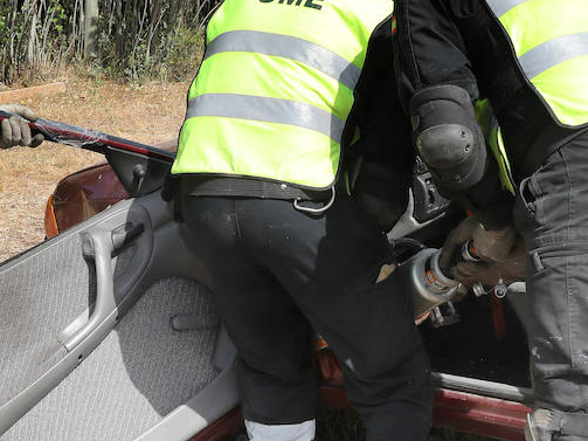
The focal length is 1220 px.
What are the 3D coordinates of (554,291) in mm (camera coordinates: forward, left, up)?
(2532, -549, -150)

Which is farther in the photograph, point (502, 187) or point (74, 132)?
point (74, 132)

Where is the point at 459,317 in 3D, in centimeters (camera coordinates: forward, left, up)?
(397, -55, -32)

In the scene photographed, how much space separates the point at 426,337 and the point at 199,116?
116 cm

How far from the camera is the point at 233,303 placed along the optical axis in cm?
333

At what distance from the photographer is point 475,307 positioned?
4.07m

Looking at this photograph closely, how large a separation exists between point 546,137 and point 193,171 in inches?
38.2

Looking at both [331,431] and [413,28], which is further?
[331,431]

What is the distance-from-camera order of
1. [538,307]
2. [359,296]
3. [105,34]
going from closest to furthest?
[538,307] → [359,296] → [105,34]

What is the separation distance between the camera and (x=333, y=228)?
3.11 metres

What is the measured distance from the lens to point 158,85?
1295 cm

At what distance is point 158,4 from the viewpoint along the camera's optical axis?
13.7 m

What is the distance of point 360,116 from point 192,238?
559 mm

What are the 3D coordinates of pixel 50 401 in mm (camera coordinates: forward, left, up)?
(3199, 624, -468)

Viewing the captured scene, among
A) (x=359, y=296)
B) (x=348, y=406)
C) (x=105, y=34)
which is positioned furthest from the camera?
(x=105, y=34)

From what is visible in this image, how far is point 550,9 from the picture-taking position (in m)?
2.64

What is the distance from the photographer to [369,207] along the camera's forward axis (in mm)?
3181

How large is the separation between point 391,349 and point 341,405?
606 mm

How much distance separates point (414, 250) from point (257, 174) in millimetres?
668

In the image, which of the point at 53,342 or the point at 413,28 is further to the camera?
the point at 53,342

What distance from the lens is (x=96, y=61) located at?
43.2 ft

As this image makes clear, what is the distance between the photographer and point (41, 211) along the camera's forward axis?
7.68 metres

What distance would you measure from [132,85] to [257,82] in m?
9.69
